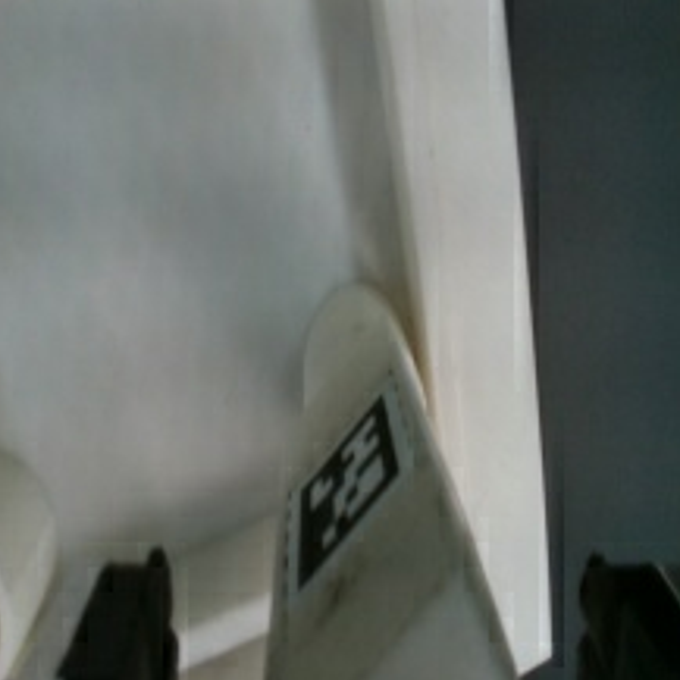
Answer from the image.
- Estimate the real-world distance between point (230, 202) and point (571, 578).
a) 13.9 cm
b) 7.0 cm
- a
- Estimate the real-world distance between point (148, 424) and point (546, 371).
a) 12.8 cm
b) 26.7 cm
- a
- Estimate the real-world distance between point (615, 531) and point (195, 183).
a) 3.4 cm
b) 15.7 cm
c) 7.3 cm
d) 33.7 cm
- b
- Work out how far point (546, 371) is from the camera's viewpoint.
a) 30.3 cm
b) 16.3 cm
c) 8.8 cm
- b
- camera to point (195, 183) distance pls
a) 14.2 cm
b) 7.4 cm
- a
